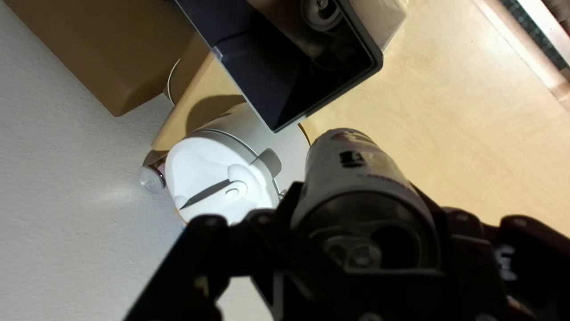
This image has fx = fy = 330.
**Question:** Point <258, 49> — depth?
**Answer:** around 38.4 centimetres

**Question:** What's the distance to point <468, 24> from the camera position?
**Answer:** around 54.7 centimetres

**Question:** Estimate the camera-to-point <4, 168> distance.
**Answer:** around 77.3 centimetres

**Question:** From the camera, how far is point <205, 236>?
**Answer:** around 10.9 centimetres

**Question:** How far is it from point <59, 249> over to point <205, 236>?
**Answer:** around 86.8 centimetres

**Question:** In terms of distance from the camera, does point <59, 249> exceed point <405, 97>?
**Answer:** yes

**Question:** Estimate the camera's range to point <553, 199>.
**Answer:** around 61.4 centimetres

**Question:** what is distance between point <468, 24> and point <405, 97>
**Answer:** around 15.7 centimetres

